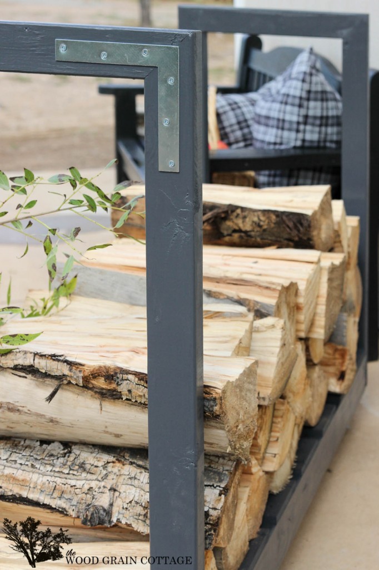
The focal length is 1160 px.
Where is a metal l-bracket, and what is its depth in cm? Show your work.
Position in the image: (146, 60)
Edges: (68, 39), (178, 171)
Apparent size = √((178 − 68)² + (171 − 39)²) = 172 px
Physical size ≈ 20.5 cm
Depth = focal length × physical size ÷ apparent size = 1160 × 20.5 ÷ 172 = 138.3 cm
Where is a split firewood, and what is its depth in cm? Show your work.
Position in the image: (234, 274)
Edges: (94, 253), (317, 285)
Apparent size = √((317 − 94)² + (285 − 253)²) = 225 px
Physical size ≈ 37.8 cm
Depth = focal length × physical size ÷ apparent size = 1160 × 37.8 ÷ 225 = 194.9 cm
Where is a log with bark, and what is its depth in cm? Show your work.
Position in the image: (255, 216)
Edges: (114, 213), (332, 218)
Apparent size = √((332 − 114)² + (218 − 213)²) = 218 px
Physical size ≈ 38.6 cm
Depth = focal length × physical size ÷ apparent size = 1160 × 38.6 ÷ 218 = 205.4 cm
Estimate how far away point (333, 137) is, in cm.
263.1
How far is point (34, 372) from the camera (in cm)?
162.2
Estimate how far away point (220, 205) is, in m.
2.038
